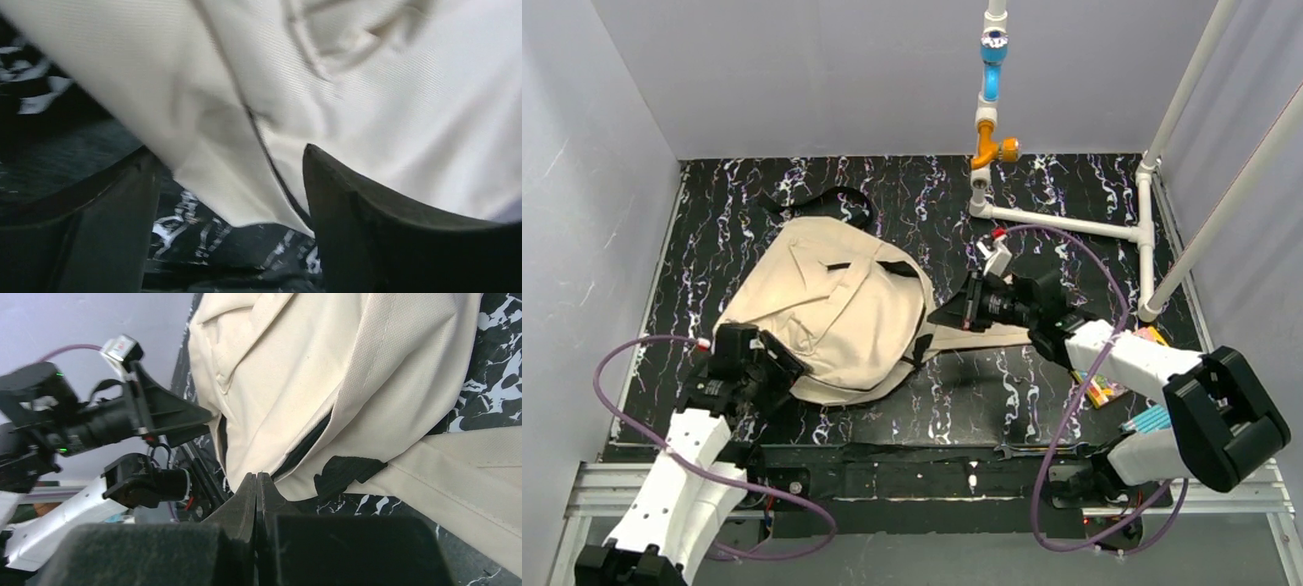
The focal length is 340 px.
side shift to align with the beige bag @ 381,35: right by 72 millimeters
the beige bag @ 381,35 forward offset from the jaw tips along the tool axis: 50 millimeters
